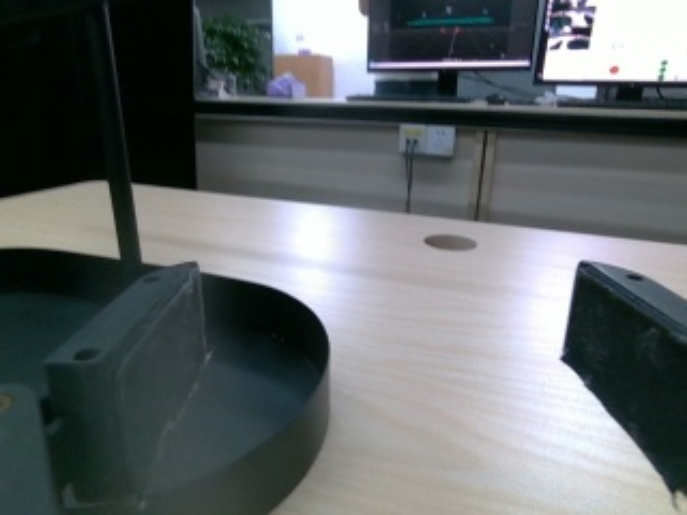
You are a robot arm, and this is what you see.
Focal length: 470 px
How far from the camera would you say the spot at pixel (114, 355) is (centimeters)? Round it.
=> That's 6 cm.
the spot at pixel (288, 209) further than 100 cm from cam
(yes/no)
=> no
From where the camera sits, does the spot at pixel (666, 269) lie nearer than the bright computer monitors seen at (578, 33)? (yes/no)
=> yes
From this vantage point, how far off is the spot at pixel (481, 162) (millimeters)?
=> Close to 1368 mm.
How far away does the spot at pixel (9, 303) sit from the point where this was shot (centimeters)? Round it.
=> Close to 30 cm.
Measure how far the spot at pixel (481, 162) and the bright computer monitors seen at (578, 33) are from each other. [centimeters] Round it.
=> Roughly 53 cm.
